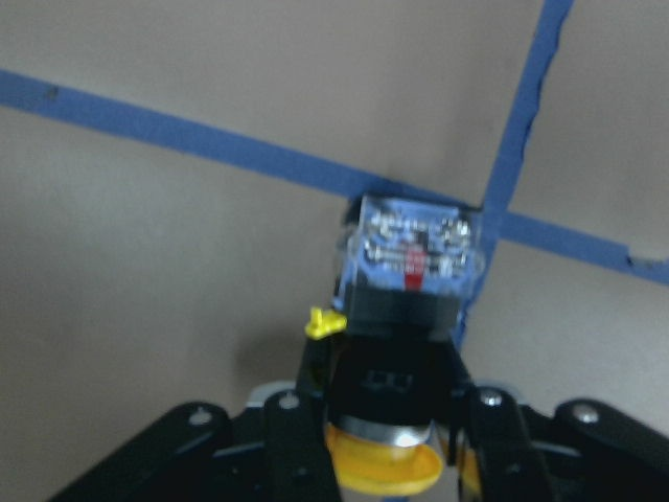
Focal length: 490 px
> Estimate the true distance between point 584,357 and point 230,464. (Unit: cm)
13.6cm.
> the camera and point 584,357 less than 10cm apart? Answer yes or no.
No.
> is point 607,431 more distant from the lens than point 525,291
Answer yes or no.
No.
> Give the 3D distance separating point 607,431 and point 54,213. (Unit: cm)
15.5cm.
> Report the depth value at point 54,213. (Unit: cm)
14.5cm.
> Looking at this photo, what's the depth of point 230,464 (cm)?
10.2cm.
